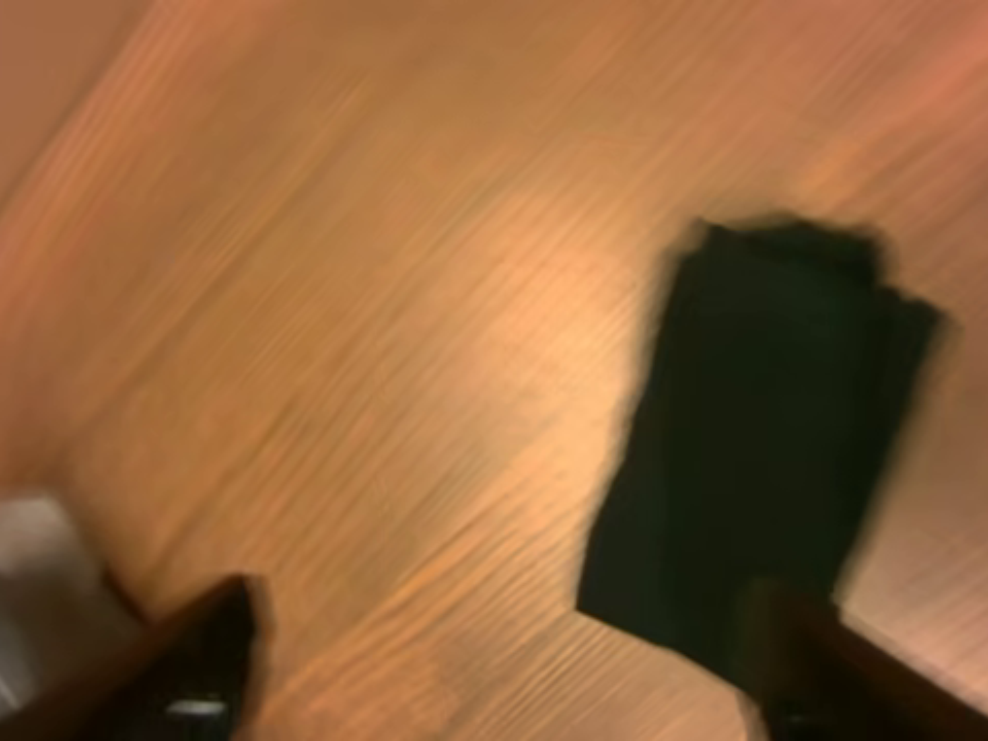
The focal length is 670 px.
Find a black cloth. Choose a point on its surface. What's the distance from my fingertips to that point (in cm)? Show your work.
Where the fingertips would meet: pixel (496, 613), depth ≈ 9.5 cm
Black cloth: pixel (789, 340), depth ≈ 30.9 cm
Forward = object depth − fingertip depth = 30.9 − 9.5 = 21.4 cm
Right of the fingertips ≈ 13.5 cm
Down from the fingertips ≈ -4.7 cm
Straight-line distance = √(forward² + right² + down²) = √(21.4² + 13.5² + (-4.7)²) = 25.7 cm
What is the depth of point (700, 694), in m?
0.32
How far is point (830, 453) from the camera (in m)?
0.31
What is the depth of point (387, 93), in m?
0.38
